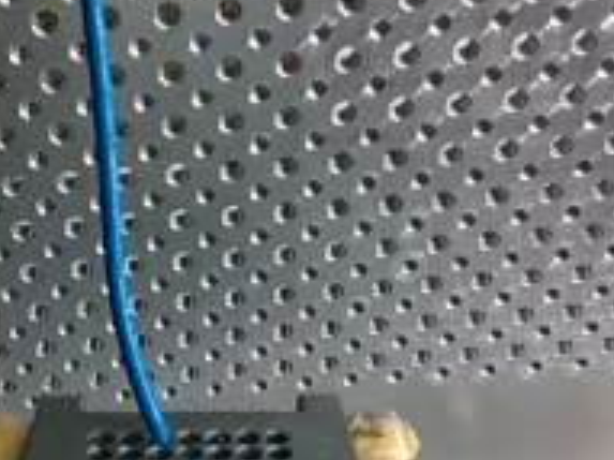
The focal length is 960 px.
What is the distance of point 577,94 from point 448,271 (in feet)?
0.272

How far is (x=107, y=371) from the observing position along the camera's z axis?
1.317 ft

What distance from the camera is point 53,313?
0.379m

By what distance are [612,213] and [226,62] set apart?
0.548 ft

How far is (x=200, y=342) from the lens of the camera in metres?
0.399

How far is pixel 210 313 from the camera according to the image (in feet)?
1.297

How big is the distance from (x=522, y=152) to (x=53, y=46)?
176 mm

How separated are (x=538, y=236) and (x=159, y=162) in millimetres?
159

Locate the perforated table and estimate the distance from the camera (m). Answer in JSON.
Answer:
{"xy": [490, 139], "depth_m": 0.370}

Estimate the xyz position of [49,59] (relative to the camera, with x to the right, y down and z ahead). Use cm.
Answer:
(-8.6, -5.7, 32.3)

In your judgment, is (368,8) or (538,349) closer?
(368,8)

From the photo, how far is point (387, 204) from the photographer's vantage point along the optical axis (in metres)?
0.383

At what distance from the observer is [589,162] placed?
0.385m

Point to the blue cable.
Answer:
(117, 188)

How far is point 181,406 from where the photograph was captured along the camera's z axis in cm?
41.8

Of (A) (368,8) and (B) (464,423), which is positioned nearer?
(A) (368,8)

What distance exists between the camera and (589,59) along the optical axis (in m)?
0.360

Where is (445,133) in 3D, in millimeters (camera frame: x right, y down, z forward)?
(49, -34, 364)
